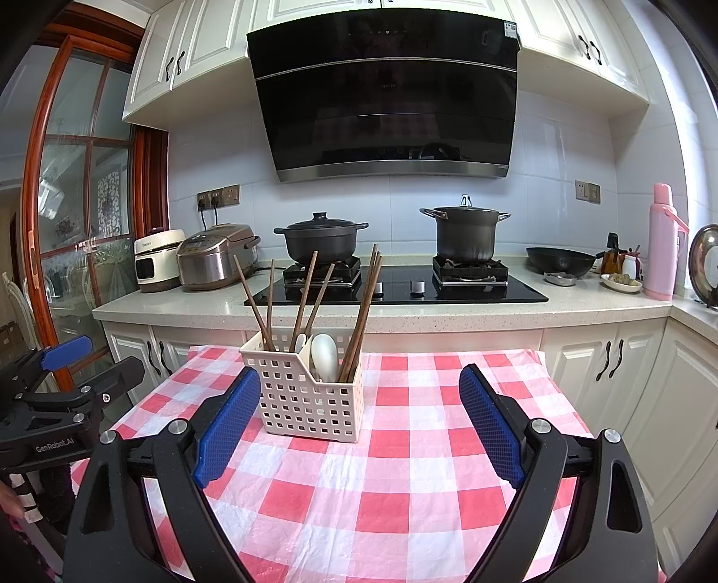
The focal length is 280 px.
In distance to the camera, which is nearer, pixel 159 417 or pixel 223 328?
pixel 159 417

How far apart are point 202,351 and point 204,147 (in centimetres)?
105.5

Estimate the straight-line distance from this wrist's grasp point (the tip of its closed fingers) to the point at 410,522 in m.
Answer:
0.231

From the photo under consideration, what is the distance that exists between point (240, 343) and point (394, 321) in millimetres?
399

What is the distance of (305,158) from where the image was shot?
3.078 ft

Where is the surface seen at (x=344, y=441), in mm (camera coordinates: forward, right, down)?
(352, -22, 204)

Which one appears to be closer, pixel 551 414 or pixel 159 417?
pixel 551 414

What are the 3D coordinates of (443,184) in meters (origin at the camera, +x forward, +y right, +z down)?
(1.034, 0.338, -0.460)

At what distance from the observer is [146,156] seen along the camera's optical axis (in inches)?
40.54

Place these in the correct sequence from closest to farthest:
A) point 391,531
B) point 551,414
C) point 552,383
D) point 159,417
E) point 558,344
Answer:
point 391,531 < point 551,414 < point 159,417 < point 552,383 < point 558,344

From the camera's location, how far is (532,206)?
1.002 metres

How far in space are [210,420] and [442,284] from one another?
0.747 meters

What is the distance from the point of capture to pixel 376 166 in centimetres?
95.3

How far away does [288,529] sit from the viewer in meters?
0.212

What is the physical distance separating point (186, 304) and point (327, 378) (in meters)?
0.628

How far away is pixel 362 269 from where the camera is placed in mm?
1019

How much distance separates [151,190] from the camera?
3.634ft

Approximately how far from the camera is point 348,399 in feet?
1.071

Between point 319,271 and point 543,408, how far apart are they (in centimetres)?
68.2

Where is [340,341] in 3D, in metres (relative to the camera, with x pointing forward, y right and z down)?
(0.391, -0.029, 0.064)

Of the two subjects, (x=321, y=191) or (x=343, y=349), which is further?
(x=321, y=191)

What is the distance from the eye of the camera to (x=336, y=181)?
1.081m

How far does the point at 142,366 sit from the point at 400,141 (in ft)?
3.249

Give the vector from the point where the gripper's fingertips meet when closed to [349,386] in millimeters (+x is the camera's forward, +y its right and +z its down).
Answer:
(189, -14, 71)

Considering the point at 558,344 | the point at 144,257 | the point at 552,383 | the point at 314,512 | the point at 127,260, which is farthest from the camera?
the point at 127,260

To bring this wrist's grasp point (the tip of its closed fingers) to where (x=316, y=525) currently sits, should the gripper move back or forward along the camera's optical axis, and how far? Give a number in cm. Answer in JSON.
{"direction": "forward", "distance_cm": 9.1}

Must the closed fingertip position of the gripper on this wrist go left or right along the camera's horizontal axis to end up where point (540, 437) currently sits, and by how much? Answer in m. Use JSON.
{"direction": "right", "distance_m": 0.055}
